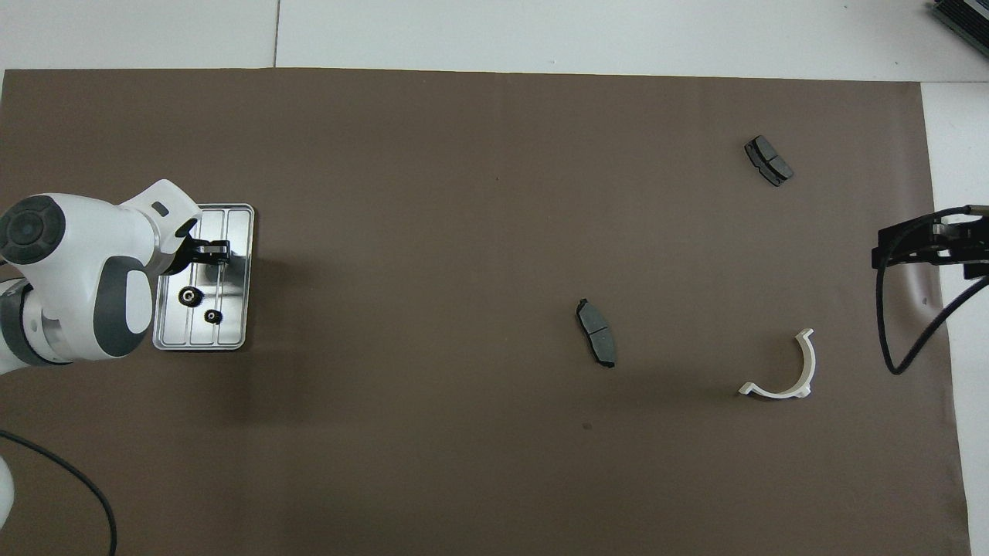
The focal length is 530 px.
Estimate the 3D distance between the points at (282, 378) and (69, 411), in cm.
33.9
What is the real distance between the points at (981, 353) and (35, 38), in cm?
170.4
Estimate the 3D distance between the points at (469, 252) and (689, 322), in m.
0.38
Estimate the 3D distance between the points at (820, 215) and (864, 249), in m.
0.09
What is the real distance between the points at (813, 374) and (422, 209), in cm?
69.3
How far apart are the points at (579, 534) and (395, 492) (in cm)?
29.5
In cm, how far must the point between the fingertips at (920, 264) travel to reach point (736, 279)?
34.9
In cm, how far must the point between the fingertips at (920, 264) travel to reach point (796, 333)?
35.0
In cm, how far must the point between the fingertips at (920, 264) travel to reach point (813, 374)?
36.3
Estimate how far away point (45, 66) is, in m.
0.93
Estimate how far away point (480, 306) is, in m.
0.87
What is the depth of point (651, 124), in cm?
92.4
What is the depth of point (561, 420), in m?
0.85
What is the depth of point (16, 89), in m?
0.93
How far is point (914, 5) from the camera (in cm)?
96.4
